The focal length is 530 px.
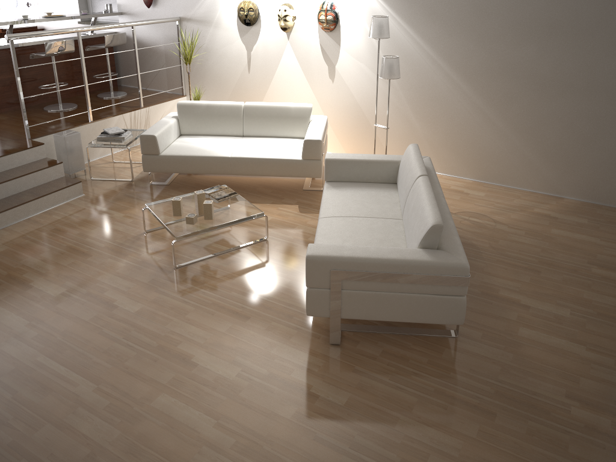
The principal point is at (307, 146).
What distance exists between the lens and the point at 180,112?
5.64 meters

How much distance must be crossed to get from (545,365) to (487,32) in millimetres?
3128

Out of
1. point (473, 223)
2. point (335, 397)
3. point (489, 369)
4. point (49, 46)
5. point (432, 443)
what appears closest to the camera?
point (432, 443)

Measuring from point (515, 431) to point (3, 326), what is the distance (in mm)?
2962

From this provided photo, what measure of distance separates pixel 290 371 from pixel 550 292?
6.22 feet

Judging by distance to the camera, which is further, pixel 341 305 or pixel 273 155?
pixel 273 155

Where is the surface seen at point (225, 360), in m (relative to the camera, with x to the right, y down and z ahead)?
(-0.46, 1.20, 2.96)

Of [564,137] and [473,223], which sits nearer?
[473,223]

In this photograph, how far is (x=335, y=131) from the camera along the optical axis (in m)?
6.16

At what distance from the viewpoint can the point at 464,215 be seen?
185 inches

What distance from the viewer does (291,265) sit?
3.90 metres

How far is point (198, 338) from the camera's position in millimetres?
3130

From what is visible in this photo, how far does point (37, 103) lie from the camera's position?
22.1 ft

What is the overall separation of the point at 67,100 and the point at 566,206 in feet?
19.8

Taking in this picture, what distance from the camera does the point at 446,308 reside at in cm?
292

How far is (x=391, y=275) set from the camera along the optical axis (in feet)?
9.47

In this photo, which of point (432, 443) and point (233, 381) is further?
point (233, 381)

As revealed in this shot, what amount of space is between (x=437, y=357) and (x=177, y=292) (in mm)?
1741

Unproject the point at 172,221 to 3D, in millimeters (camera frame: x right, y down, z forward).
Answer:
(-1038, 572, 4049)

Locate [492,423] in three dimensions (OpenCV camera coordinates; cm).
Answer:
(89, 134, 255)

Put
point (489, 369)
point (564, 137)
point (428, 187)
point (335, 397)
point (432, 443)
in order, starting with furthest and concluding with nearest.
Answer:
point (564, 137), point (428, 187), point (489, 369), point (335, 397), point (432, 443)

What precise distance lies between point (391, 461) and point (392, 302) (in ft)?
2.64

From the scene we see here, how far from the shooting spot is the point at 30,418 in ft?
8.44
